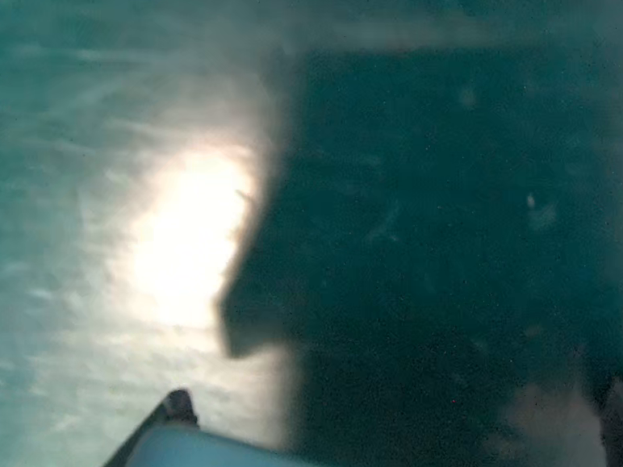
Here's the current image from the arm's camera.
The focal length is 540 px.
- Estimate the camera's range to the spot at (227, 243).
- 97 mm.
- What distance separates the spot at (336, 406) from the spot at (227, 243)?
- Somewhere around 41 mm.
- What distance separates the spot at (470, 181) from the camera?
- Roughly 77 mm from the viewpoint.
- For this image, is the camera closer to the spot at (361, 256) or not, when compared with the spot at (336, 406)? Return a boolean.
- True
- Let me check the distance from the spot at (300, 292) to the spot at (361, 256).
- Roughly 14 mm in a straight line.
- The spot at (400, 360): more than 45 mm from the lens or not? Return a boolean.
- True
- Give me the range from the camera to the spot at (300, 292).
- Approximately 100 mm.
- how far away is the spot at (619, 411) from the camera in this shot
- Depth: 90 mm.
